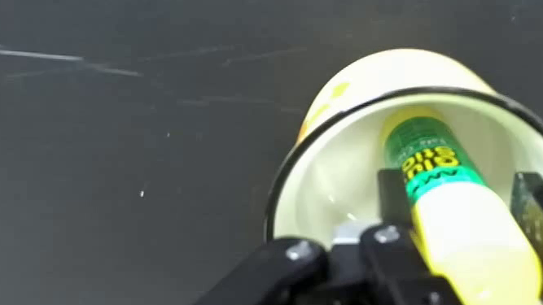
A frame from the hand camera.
**Question:** Let me know the depth of pixel (155, 195). (in mm)
**Answer:** About 279 mm

**Question:** What's the camera's distance to the glue stick at (466, 220) (mm)?
**Answer:** About 142 mm

**Question:** Compute the depth of pixel (232, 172) in camera coordinates. (in mm)
**Answer:** About 271 mm

